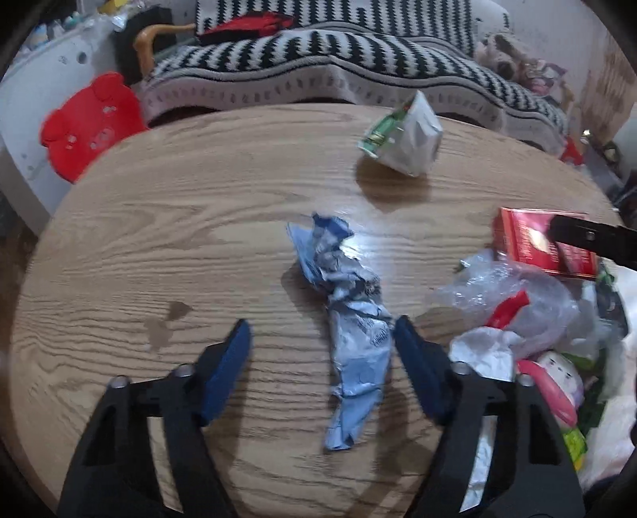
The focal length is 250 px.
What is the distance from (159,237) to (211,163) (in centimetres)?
9.4

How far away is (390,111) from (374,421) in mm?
344

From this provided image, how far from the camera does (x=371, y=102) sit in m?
0.566

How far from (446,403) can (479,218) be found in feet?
0.596

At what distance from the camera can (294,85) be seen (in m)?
0.532

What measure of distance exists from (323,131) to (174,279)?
21.0 centimetres

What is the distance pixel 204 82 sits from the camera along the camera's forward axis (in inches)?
19.37

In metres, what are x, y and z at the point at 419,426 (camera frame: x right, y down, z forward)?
(0.056, 0.095, 0.106)

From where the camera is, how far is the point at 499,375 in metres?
0.085

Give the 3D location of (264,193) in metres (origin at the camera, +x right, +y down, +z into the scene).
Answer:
(-0.045, -0.053, 0.192)

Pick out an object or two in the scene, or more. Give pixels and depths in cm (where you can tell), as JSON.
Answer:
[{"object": "wooden table", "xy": [159, 238], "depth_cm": 16.9}, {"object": "crushed white carton", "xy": [410, 139], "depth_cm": 15.8}, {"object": "red box", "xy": [534, 247]}, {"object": "crumpled blue wrapper", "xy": [350, 339], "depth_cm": 11.4}]

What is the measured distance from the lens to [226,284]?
0.150 metres

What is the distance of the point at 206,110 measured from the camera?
56.3 centimetres

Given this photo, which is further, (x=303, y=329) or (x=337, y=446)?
(x=303, y=329)

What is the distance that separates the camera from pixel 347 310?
0.120m

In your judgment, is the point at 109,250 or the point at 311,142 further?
the point at 311,142

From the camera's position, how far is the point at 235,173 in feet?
0.678

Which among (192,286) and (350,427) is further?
(192,286)
